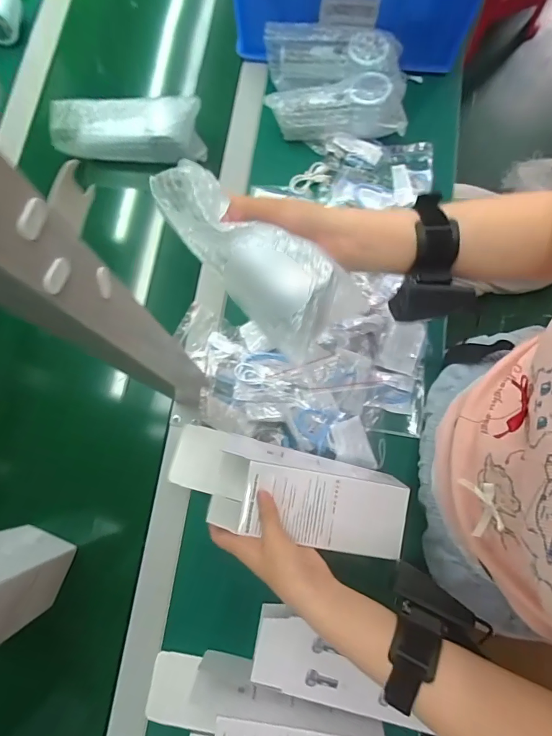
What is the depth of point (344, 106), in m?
0.541
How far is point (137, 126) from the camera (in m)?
0.542
